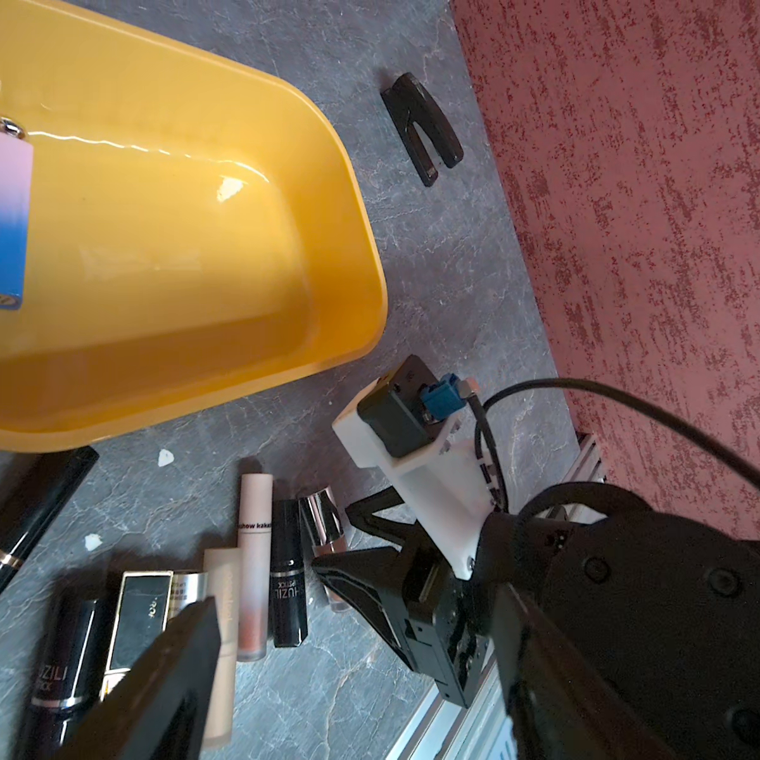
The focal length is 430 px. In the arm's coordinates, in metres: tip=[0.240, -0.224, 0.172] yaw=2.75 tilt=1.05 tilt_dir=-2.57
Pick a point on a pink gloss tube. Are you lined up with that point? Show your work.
Pink gloss tube: pixel (254, 484)
Spot straight below the gripper: (135, 575)
Offset right in the picture ≈ 0.061 m
Offset up in the picture ≈ 0.041 m
Picture right, in the arm's axes = (cos(yaw), sin(yaw)) = (cos(2.75), sin(2.75)) = (-0.924, 0.382)
Picture up, in the arm's axes = (-sin(yaw), cos(yaw)) = (-0.382, -0.924)
Move = offset right · picture right + offset up · picture up = 0.061 · (-0.924, 0.382) + 0.041 · (-0.382, -0.924) = (-0.072, -0.015) m
Target = tip + move = (0.240, -0.224) + (-0.072, -0.015) = (0.168, -0.239) m
Distance to move = √((-0.072)² + (-0.015)²) = 0.074 m
Lined up (within 0.02 m)? 0.074 ≥ 0.02, so no
